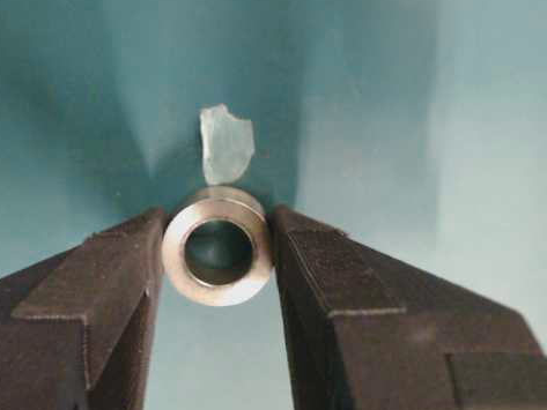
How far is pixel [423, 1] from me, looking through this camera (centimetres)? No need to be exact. 16 centimetres
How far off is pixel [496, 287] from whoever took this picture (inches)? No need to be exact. 7 inches
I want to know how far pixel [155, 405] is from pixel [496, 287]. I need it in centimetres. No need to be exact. 9 centimetres
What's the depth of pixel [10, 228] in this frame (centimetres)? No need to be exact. 17 centimetres
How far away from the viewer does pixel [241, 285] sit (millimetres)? 173 millimetres
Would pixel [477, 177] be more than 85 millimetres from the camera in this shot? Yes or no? Yes
